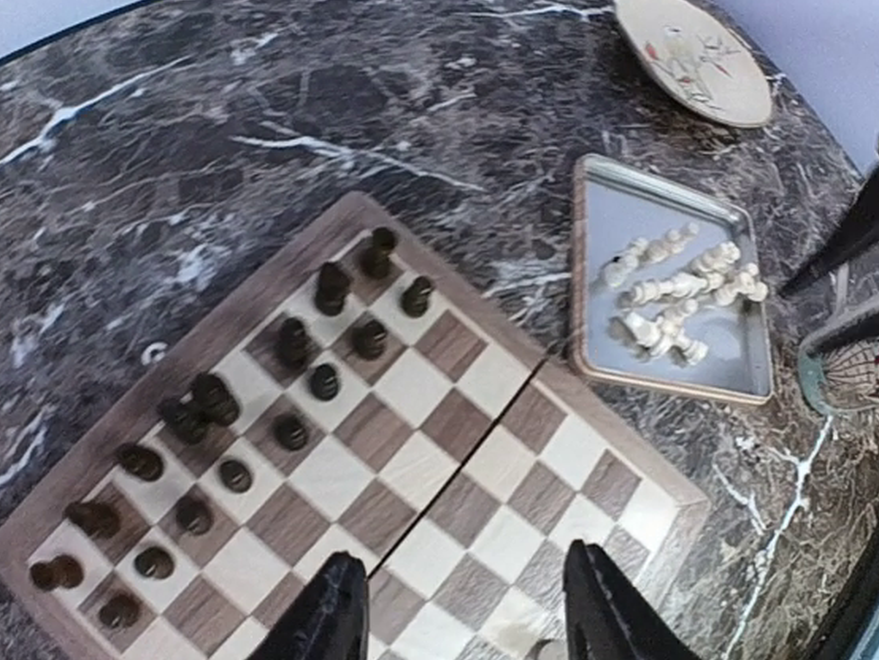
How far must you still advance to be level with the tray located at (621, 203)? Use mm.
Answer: 322 millimetres.
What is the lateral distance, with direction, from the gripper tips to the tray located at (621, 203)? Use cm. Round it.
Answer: Right 12 centimetres.
